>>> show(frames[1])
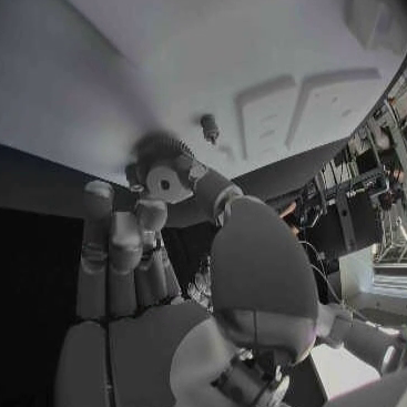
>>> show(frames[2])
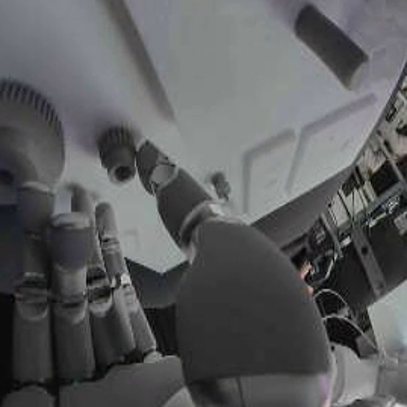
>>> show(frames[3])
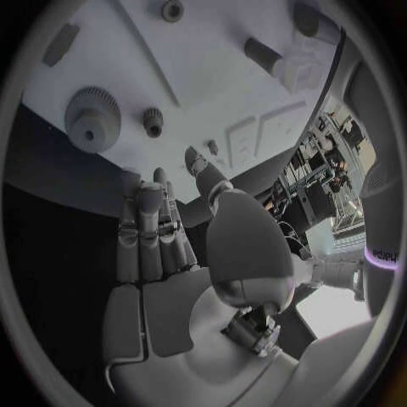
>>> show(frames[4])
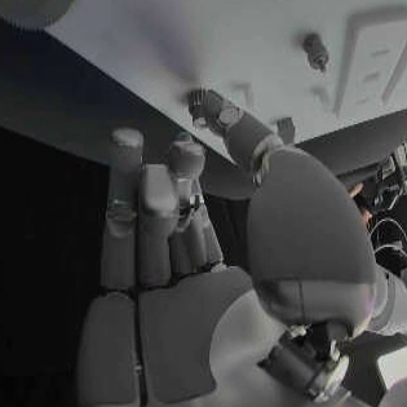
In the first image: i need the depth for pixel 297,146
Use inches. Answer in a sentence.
Pixel 297,146 sits 8.4 inches from the camera.
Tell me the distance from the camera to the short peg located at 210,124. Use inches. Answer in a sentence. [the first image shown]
Seen from the camera, the short peg located at 210,124 lies at a depth of 4.6 inches.
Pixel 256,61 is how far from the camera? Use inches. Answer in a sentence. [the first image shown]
Relative to the camera, pixel 256,61 sits at a depth of 3.2 inches.
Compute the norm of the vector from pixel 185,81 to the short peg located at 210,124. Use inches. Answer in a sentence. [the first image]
The vector from pixel 185,81 to the short peg located at 210,124 has a length of 1.5 inches.
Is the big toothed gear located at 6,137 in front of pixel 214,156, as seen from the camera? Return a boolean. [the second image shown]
True
